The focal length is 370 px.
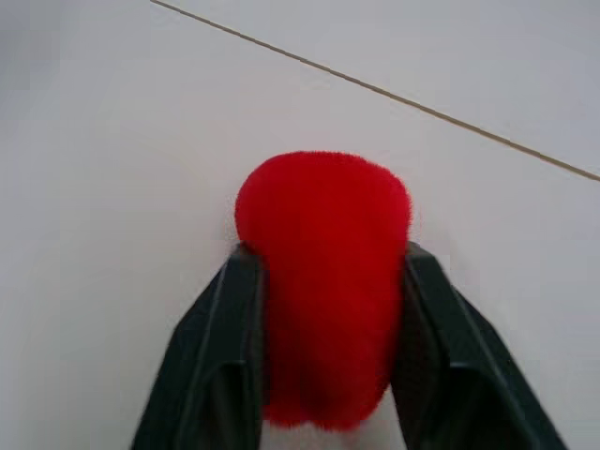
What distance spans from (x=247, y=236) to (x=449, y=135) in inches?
3.79

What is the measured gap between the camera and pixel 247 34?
18.2 centimetres

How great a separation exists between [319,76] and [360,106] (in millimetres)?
26

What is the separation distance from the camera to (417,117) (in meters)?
0.14

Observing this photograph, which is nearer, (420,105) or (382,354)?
(382,354)

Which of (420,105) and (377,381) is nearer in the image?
(377,381)

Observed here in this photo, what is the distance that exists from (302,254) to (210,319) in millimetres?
22

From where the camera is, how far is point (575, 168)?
13.1cm

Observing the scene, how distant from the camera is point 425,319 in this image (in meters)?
0.06

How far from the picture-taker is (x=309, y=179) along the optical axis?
81mm

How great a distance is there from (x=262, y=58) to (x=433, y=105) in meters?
0.08

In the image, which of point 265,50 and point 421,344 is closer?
point 421,344

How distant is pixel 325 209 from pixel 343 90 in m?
0.10

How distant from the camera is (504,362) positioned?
0.06 metres

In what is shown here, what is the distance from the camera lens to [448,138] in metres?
0.14

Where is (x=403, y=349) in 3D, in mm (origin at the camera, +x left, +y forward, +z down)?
(-20, 68, 23)

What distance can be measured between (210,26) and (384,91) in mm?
98

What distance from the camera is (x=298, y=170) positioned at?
8.3 centimetres

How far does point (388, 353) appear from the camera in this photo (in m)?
0.07

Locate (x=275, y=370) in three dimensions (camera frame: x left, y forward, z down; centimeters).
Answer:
(0.4, 7.3, 2.9)

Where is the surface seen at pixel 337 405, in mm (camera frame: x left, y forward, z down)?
(-8, 69, 34)
